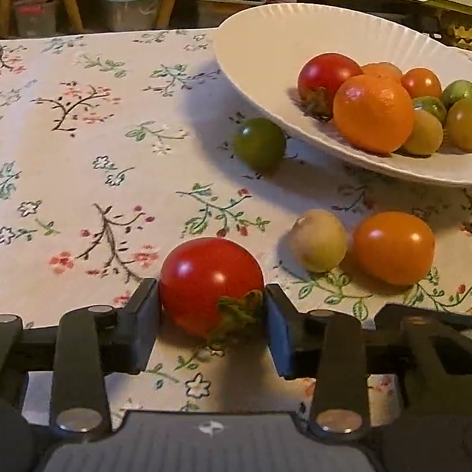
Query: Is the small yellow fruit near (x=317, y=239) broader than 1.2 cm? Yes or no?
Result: yes
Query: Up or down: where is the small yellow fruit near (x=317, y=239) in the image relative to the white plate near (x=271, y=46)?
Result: down
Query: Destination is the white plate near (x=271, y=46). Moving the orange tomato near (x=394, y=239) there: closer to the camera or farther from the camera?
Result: farther
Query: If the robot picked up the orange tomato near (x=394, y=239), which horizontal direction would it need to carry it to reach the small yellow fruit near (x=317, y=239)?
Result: left
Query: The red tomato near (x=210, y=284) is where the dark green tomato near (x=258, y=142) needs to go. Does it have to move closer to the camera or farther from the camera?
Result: closer
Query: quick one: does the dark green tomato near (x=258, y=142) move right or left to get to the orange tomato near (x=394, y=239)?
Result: right
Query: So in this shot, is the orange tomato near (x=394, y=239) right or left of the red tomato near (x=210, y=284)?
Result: right
